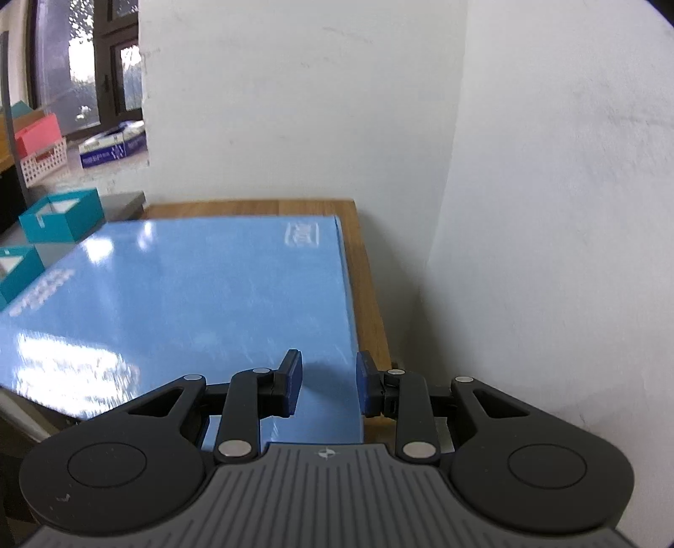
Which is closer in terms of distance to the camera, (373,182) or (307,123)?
(307,123)

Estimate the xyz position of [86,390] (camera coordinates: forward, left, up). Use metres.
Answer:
(0.154, 0.162, -0.073)

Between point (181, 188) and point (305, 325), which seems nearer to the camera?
point (305, 325)

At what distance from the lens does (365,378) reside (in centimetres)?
10.1

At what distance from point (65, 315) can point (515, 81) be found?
542 mm

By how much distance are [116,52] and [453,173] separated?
1705 mm

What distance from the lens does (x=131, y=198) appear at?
496mm

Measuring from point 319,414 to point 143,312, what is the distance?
157 mm

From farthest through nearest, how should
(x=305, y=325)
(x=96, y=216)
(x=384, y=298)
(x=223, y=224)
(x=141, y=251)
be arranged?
(x=384, y=298), (x=96, y=216), (x=223, y=224), (x=141, y=251), (x=305, y=325)

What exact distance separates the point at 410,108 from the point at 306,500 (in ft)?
1.836

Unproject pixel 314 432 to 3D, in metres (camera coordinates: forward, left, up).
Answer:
(0.144, 0.007, -0.076)

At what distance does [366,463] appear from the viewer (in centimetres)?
5.2

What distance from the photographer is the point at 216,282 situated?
25.3cm

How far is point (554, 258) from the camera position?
0.848ft

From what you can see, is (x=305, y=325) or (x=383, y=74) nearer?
(x=305, y=325)

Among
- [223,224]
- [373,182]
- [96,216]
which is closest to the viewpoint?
[223,224]

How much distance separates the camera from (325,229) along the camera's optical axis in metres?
0.345

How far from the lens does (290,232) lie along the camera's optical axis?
335mm

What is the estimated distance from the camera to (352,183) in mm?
559

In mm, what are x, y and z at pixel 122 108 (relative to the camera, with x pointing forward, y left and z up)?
(1205, 1094, 914)

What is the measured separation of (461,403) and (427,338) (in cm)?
61.9

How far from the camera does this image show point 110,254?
0.282m

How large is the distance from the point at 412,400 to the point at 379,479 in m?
0.032
